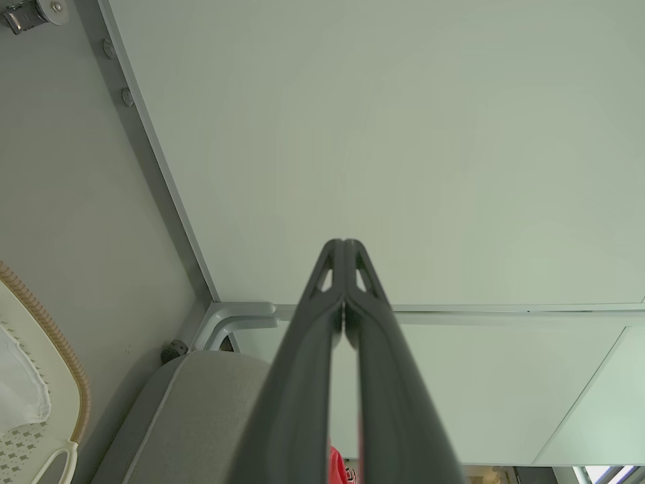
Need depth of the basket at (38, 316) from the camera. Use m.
0.361 m
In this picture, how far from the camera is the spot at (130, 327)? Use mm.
702 mm
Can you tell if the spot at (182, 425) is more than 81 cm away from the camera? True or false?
false
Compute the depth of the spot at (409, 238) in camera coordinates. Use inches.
29.4 in
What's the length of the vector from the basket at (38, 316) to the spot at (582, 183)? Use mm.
876 mm
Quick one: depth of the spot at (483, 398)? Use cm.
102.5 cm
